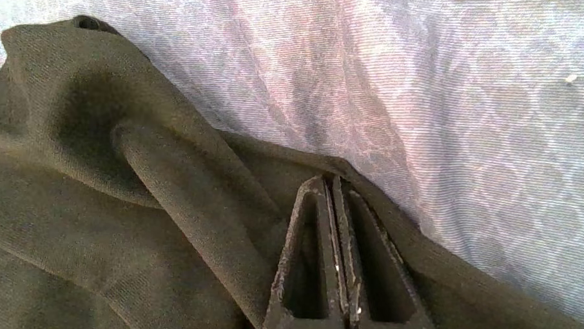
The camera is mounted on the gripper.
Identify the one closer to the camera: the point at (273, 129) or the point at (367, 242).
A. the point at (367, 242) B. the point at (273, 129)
A
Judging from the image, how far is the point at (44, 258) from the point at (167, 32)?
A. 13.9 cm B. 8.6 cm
B
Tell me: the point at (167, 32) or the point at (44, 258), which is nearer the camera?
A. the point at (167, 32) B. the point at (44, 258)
B
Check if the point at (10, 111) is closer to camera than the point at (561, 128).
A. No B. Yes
A
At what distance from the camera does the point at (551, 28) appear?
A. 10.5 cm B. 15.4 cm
A
